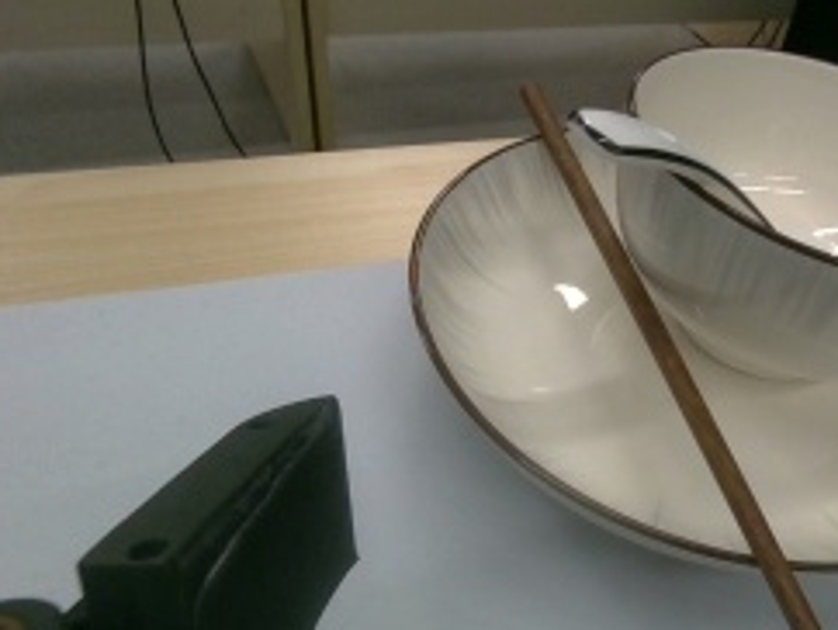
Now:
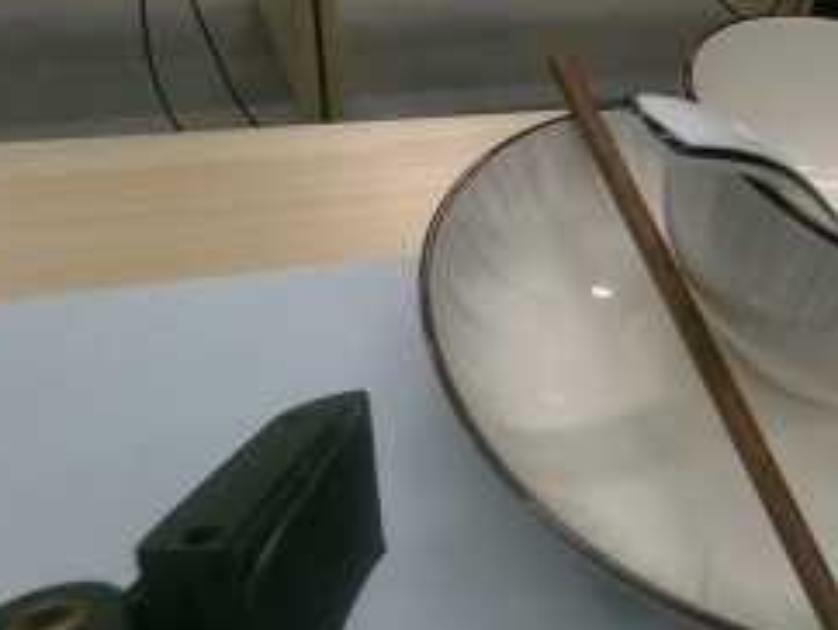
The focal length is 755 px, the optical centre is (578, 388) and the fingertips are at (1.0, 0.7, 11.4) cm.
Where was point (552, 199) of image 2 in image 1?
[525, 207]
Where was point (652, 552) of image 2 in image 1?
[614, 494]
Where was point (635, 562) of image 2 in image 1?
[598, 499]
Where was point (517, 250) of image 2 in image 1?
[495, 252]
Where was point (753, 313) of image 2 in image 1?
[690, 293]
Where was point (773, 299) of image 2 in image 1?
[703, 278]
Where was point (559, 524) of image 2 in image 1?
[541, 470]
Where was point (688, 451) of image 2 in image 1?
[642, 413]
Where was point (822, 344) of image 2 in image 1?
[745, 315]
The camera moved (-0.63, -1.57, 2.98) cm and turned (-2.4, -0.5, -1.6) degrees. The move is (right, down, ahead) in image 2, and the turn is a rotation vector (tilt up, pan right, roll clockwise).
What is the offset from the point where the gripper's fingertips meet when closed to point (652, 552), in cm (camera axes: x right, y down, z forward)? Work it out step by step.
Match in image 1: (614, 494)
Lens distortion: small
Without the rotation = (614, 494) rotated by (2.4, 0.5, 1.6) degrees = (618, 463)
Parallax in y = 463 − 552 = -89 px
Pixels from centre = 463 − 388 = 75 px
Depth = (focal length × move down − pixels from centre × move ahead) / parallax = (755 × (-1.57) − 75 × 2.98) / (-89) = (-1185.35 − 223.5) / (-89) = -1408.85 / (-89) = 15.8 cm
Right of the camera = (x − centre x) × depth / focal length = (652 − 578) × 15.8 / 755 = 1.5 cm
Down from the camera = (y − centre y) × depth / focal length = (552 − 388) × 15.8 / 755 = 3.4 cm
From the fingertips = (right, down, depth) − fingertips = (1.5, 3.4, 15.8) − (1.0, 0.7, 11.4) = (0.5, 2.7, 4.4) cm
Between the fingers? no
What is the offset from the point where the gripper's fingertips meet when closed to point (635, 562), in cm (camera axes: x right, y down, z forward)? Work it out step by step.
Match in image 1: (598, 499)
Lens distortion: small
Without the rotation = (598, 499) rotated by (2.4, 0.5, 1.6) degrees = (602, 468)
Parallax in y = 468 − 562 = -94 px
Pixels from centre = 468 − 388 = 80 px
Depth = (focal length × move down − pixels from centre × move ahead) / parallax = (755 × (-1.57) − 80 × 2.98) / (-94) = (-1185.35 − 238.4) / (-94) = -1423.75 / (-94) = 15.1 cm
Right of the camera = (x − centre x) × depth / focal length = (635 − 578) × 15.1 / 755 = 1.1 cm
Down from the camera = (y − centre y) × depth / focal length = (562 − 388) × 15.1 / 755 = 3.5 cm
From the fingertips = (right, down, depth) − fingertips = (1.1, 3.5, 15.1) − (1.0, 0.7, 11.4) = (0.1, 2.8, 3.7) cm
Between the fingers? no
